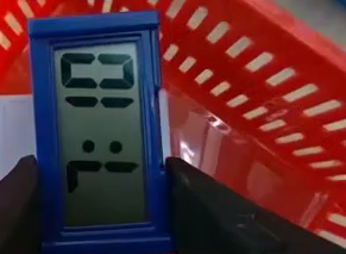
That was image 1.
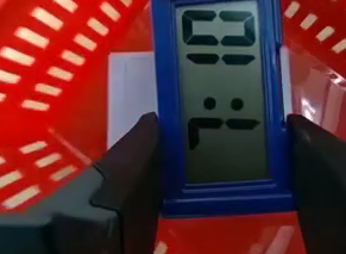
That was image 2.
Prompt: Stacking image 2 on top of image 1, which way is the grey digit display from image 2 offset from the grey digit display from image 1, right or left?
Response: right

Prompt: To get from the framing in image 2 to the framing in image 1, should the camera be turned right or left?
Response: right

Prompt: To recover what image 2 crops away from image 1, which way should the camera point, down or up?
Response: up

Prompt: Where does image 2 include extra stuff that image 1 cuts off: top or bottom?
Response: bottom

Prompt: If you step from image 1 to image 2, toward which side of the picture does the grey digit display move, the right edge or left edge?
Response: right edge

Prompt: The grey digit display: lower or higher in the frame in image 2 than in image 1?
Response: higher

